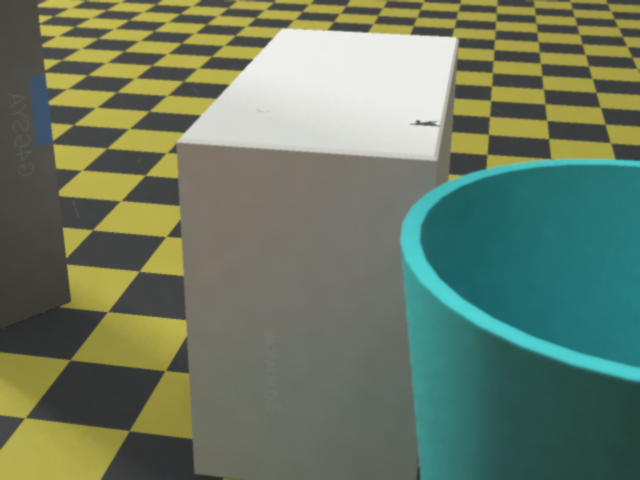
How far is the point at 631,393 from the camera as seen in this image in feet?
0.38

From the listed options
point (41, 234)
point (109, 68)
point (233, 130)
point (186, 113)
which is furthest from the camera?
point (109, 68)

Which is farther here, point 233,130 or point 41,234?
point 41,234

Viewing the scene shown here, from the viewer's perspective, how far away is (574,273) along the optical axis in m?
0.19

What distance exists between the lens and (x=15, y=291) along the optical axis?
1.007 ft

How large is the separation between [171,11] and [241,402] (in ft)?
1.89

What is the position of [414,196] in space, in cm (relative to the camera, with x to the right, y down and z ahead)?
(2.0, -0.9, 20.1)

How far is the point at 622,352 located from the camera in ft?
0.63

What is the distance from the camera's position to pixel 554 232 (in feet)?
0.60

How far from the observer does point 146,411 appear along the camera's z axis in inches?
10.59

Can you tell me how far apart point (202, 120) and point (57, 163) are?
0.816 feet

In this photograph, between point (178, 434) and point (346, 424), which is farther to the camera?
point (178, 434)

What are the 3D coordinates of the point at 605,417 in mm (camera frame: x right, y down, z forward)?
(36, 22, 119)

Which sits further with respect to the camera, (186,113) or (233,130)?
(186,113)

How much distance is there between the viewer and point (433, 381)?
142mm

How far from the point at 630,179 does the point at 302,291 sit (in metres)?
0.07

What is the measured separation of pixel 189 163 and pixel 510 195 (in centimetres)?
7.1

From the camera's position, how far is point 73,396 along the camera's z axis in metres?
0.28

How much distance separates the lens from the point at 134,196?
0.41m

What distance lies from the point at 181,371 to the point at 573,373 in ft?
0.61

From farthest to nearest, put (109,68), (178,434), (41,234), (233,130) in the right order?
(109,68) → (41,234) → (178,434) → (233,130)

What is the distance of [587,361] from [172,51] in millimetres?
556

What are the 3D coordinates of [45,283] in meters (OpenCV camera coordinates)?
(-0.091, 0.014, 0.315)
